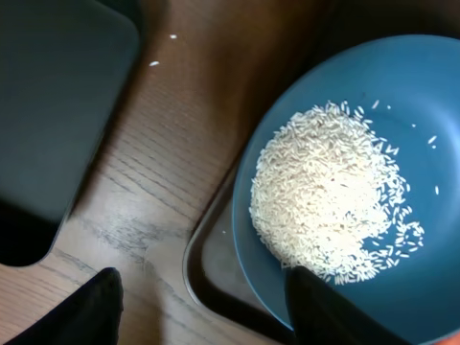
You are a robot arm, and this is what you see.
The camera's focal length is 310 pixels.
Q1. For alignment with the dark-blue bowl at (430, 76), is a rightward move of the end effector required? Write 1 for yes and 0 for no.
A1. 1

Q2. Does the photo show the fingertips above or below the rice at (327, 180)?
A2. below

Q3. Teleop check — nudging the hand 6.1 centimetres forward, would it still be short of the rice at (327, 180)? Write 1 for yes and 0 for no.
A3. 1

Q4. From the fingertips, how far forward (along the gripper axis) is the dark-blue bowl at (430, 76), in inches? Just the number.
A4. 5

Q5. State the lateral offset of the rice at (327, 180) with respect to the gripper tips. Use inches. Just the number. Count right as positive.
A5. 3

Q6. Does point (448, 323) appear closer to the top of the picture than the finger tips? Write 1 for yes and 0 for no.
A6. 0

